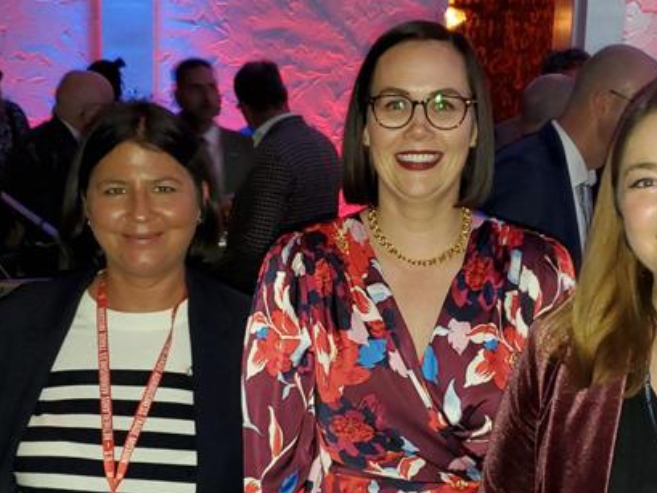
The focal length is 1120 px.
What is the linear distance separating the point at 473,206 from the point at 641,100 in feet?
1.32

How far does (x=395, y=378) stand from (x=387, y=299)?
13 cm

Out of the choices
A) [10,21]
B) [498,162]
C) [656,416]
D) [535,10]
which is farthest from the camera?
[535,10]

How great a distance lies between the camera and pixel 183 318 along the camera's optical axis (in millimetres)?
2093

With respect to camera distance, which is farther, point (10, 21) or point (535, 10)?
point (535, 10)

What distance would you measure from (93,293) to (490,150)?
0.78 metres

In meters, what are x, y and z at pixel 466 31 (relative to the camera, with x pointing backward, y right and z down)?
(-11.74, 1.42, -2.23)

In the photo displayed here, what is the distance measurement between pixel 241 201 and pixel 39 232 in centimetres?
116

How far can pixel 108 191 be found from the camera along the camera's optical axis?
6.85ft

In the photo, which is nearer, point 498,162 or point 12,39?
point 498,162

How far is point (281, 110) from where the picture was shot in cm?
577

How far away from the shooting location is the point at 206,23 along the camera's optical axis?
9.39 metres

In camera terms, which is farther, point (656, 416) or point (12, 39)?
point (12, 39)

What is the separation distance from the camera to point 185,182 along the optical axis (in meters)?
2.12

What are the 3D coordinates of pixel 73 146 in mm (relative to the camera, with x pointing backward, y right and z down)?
(-5545, -1274, -496)

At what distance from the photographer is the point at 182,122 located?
217 cm

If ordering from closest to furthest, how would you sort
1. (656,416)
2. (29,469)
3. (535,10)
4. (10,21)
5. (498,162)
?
(656,416) → (29,469) → (498,162) → (10,21) → (535,10)

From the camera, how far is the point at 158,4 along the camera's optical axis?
9292mm

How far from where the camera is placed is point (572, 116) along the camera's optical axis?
4012 millimetres

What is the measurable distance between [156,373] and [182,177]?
0.38 meters

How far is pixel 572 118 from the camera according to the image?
4.01 metres

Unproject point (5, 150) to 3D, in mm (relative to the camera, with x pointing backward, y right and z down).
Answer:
(-6561, -1910, -570)

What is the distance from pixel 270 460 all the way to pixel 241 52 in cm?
795
